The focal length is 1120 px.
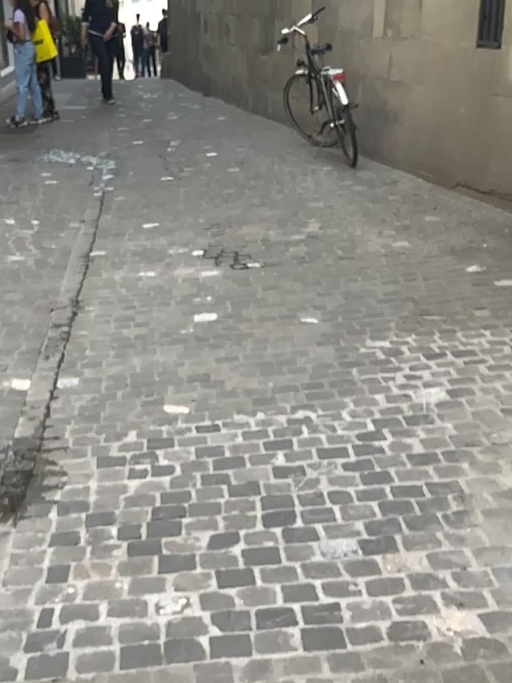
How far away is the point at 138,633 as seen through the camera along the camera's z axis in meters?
2.67

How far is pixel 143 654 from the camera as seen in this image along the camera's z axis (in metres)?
2.59

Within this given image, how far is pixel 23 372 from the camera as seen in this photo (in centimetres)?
449

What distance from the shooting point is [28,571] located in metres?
2.99

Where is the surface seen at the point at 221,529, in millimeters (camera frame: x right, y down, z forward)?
(-97, 535, 3161)

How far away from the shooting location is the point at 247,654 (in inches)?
101

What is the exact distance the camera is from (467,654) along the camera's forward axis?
2516mm

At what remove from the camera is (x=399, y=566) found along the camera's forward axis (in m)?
2.91

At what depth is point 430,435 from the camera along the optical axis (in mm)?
3723

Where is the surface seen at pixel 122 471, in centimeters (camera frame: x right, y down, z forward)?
(-43, 42, 357)

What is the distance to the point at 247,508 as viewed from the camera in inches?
129
